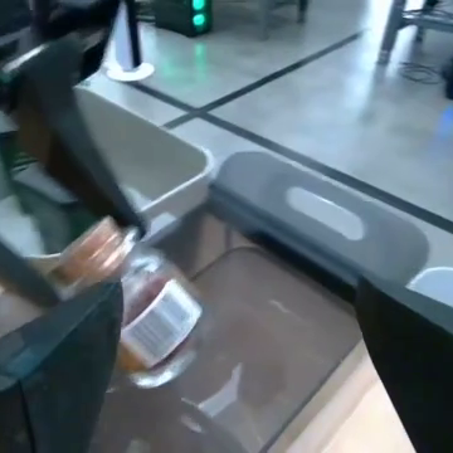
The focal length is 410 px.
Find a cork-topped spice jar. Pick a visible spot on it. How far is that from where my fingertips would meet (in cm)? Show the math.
Where the fingertips would meet: at (241, 295), depth: about 10.9 cm
Cork-topped spice jar: at (107, 257), depth: about 14.3 cm
Forward = object depth - fingertip depth = 14.3 - 10.9 = 3.4 cm
Right of the fingertips: about -4.3 cm
Down from the fingertips: about -0.7 cm
Straight-line distance = sqrt(forward^2 + right^2 + down^2) = sqrt(3.4^2 + (-4.3)^2 + (-0.7)^2) = 5.5 cm
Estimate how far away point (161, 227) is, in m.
0.262
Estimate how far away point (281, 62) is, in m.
2.799
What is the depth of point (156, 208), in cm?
25.0
